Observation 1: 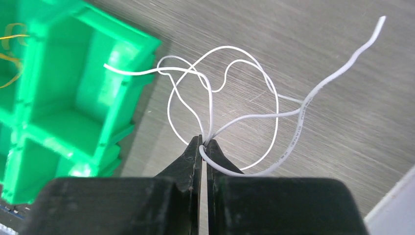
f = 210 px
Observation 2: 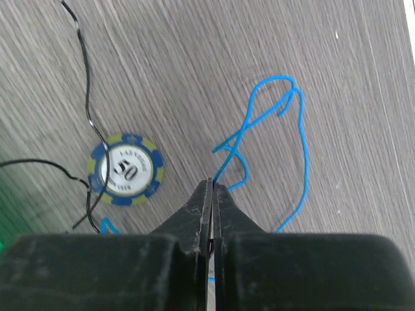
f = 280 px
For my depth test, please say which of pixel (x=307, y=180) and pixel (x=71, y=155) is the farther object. pixel (x=307, y=180)
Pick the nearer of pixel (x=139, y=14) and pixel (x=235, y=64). pixel (x=139, y=14)
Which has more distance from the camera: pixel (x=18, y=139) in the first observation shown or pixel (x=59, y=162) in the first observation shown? pixel (x=59, y=162) in the first observation shown
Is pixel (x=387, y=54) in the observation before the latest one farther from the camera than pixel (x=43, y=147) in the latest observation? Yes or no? yes
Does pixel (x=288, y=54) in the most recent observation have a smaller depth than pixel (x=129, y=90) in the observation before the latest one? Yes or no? yes
